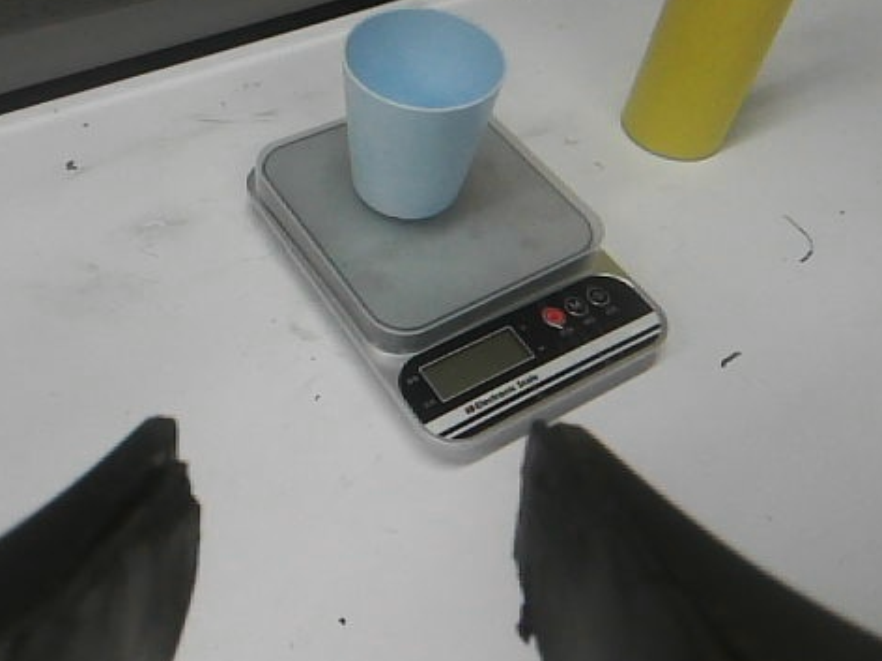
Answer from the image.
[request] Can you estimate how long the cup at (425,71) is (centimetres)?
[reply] 9.9 centimetres
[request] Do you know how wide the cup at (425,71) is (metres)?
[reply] 0.064 metres
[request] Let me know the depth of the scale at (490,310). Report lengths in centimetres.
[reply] 44.3 centimetres
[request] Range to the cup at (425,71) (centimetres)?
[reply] 45.2 centimetres
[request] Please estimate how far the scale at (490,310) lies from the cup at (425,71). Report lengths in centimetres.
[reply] 12.2 centimetres
